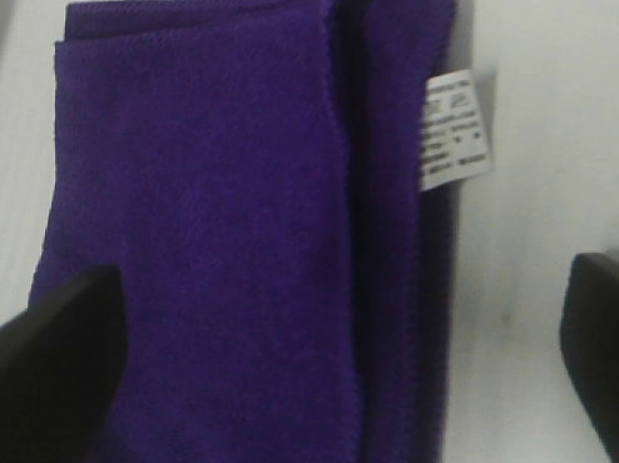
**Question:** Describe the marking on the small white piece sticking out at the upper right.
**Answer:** Small dark printed text

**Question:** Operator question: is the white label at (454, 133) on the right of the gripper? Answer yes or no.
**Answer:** yes

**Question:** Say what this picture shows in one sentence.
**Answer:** A folded purple cloth with a white printed tag lies on a pale surface, with dark gripper fingers at the left and right edges.

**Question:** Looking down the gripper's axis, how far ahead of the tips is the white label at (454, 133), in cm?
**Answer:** 5.5

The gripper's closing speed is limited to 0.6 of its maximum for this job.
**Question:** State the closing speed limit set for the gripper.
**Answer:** 0.6 of its maximum

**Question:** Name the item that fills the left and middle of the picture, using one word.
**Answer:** Cloth

